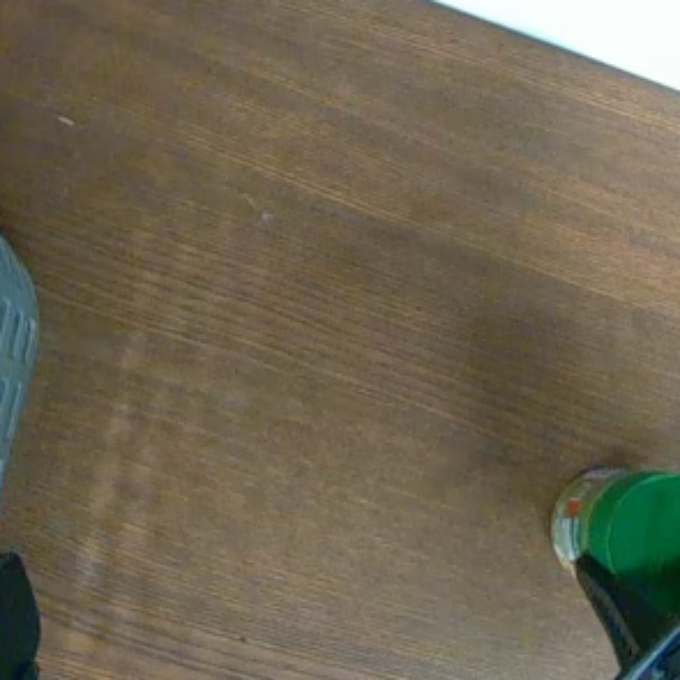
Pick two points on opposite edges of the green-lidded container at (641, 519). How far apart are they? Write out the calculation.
Real span: about 5.3 cm
Edges: (619, 577), (667, 473)
Span in the image = sqrt((667 - 619)^2 + (577 - 473)^2) = 115 px
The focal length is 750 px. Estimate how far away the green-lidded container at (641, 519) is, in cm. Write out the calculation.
Distance = focal length * real span / span in the image = 750 * 5.3 / 115 = 34.6 cm
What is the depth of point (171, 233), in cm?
42.3
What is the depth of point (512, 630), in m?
0.41
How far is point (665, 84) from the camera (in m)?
0.49
